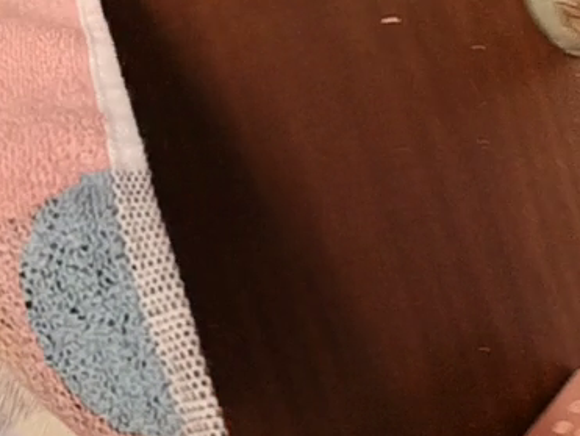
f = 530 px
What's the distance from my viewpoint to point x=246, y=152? 197 mm
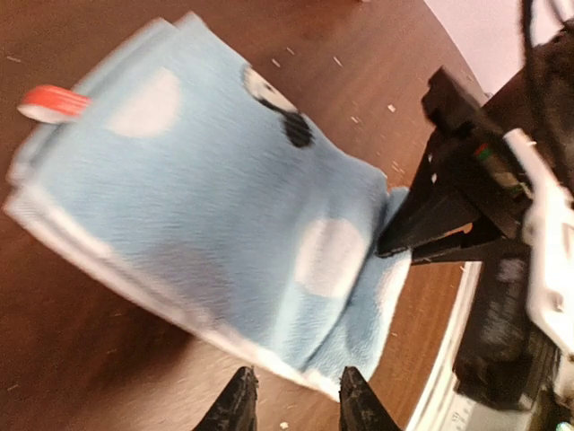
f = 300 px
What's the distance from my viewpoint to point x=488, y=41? 445 mm
